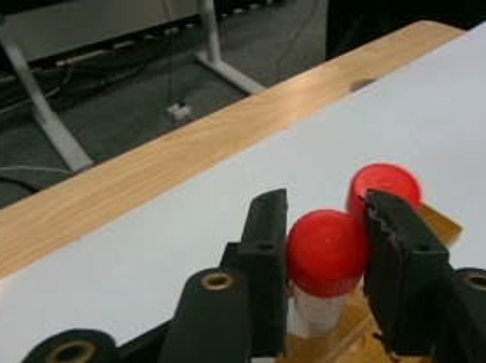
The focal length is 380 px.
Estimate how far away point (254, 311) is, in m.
0.079
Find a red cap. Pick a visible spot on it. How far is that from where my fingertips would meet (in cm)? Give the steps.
Where the fingertips would meet: pixel (322, 235), depth: about 11.4 cm
Red cap: pixel (327, 239), depth: about 8.6 cm
Ahead = object depth - fingertip depth = 8.6 - 11.4 = -2.8 cm
Right of the fingertips: about -0.1 cm
Down from the fingertips: about -0.1 cm
Straight-line distance = sqrt(ahead^2 + right^2 + down^2) = sqrt((-2.8)^2 + (-0.1)^2 + (-0.1)^2) = 2.8 cm
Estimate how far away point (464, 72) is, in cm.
44.0
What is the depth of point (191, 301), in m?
0.065
